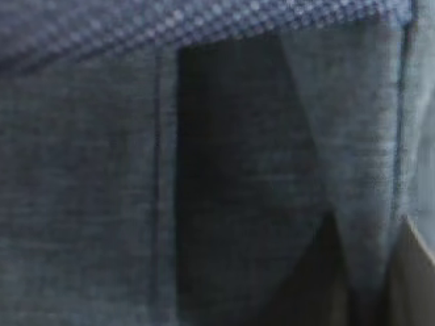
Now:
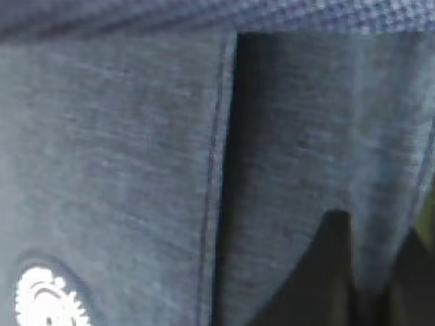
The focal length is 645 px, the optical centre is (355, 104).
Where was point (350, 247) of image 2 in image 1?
on the gripper
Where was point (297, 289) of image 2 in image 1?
on the gripper
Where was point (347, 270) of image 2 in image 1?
on the gripper
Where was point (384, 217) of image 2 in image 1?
moved
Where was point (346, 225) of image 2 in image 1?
on the gripper
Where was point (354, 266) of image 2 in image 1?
on the gripper
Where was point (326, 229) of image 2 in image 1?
on the gripper
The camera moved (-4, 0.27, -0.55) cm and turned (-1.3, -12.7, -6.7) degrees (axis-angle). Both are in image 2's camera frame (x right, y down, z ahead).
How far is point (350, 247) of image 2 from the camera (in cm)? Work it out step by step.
Same point in image 1: it moves with the camera, so can't triangulate
Depth ≈ 10.3 cm
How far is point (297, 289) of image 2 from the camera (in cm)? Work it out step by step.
Same point in image 1: it moves with the camera, so can't triangulate
Depth ≈ 8.9 cm
